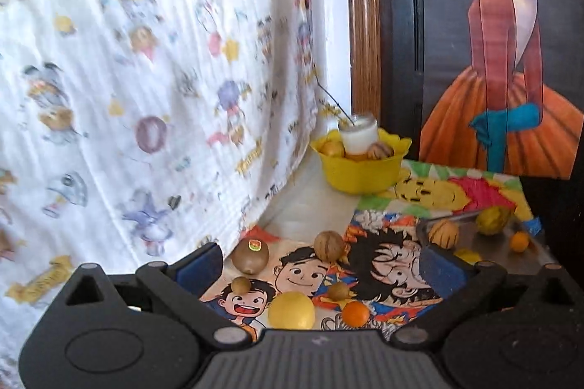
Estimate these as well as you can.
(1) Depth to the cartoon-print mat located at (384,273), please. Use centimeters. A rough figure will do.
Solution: 44
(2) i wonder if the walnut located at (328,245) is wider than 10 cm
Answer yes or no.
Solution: no
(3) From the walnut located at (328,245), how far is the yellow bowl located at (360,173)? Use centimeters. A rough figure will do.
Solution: 20
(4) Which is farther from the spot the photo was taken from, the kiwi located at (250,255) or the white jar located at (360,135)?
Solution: white jar
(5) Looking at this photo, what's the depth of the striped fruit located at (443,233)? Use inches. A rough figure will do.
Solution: 18
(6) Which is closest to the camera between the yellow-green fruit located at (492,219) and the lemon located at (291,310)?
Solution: lemon
